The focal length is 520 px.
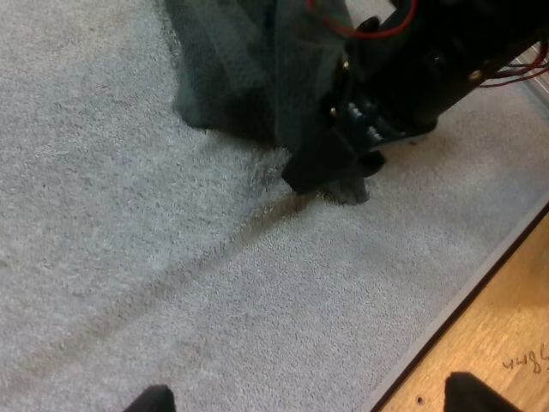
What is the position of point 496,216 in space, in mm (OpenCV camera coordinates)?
(173, 1, 429)

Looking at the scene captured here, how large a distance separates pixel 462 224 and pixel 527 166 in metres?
0.10

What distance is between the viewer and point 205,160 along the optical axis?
0.36m

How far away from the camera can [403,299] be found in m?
0.37

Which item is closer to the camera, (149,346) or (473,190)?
(149,346)

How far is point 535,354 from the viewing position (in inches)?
15.24

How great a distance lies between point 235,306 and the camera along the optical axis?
0.32 metres

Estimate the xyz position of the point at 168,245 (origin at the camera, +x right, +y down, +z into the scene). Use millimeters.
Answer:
(-72, 19, 324)

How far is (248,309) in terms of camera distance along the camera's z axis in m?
0.33

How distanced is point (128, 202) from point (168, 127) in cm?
6.3

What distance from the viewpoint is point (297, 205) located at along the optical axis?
36.8cm

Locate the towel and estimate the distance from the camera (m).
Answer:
(231, 77), 0.340 m

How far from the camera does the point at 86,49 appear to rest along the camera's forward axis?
0.36 m

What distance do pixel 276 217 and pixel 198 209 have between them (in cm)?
5.4

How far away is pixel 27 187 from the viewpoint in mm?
309
